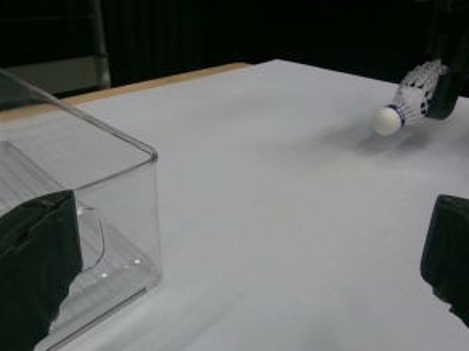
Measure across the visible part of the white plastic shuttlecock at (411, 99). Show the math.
True span ≈ 8.3 cm
Edge pixels: (386, 133), (440, 63)
Span in the image = sqrt((440 - 386)^2 + (133 - 63)^2) = 88 px
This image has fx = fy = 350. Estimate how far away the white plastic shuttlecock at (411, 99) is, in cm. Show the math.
Distance from the camera = focal length * true span / span in the image = 350 * 8.3 / 88 = 33.0 cm
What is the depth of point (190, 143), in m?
0.359
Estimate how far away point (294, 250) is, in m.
0.225
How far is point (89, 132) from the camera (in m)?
0.198
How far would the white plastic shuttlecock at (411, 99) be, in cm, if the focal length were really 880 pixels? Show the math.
Distance from the camera = focal length * true span / span in the image = 880 * 8.3 / 88 = 83.0 cm
